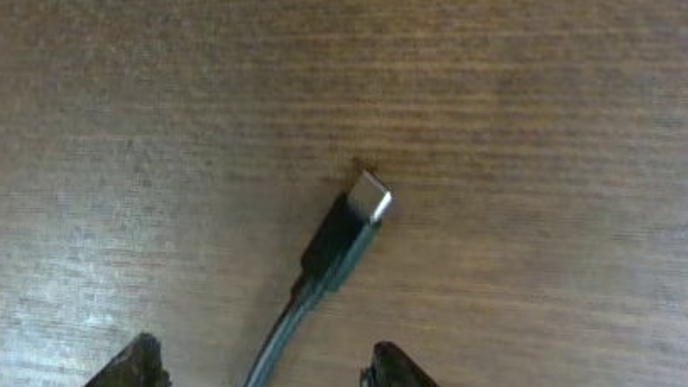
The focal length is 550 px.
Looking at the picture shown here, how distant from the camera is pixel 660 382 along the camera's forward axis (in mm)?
119

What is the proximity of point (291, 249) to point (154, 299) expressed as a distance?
0.04 metres

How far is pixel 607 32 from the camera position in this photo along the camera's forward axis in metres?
0.10

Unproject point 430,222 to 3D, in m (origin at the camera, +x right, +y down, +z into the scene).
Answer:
(0.017, 0.006, 0.119)

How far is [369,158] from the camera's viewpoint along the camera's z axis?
11.7cm

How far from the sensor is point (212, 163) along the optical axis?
12.6cm

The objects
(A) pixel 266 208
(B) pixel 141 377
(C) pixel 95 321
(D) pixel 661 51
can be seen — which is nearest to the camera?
(B) pixel 141 377

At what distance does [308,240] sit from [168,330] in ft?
0.17

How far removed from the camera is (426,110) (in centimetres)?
11.1

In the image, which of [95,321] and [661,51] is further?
[95,321]

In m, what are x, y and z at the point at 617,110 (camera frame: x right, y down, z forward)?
(0.048, -0.015, 0.104)

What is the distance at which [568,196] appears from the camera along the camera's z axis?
111 millimetres

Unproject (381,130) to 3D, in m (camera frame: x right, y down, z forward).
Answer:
(0.007, -0.013, 0.115)

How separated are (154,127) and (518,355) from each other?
0.315ft

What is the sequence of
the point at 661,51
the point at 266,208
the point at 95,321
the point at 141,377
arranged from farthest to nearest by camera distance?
1. the point at 95,321
2. the point at 266,208
3. the point at 661,51
4. the point at 141,377

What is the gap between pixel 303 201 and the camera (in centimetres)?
12.4

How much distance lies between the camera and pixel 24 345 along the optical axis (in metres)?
0.16

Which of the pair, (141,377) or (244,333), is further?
(244,333)

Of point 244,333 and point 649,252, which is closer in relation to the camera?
point 649,252

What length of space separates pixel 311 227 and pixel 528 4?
0.06m

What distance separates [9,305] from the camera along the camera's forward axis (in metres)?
0.16
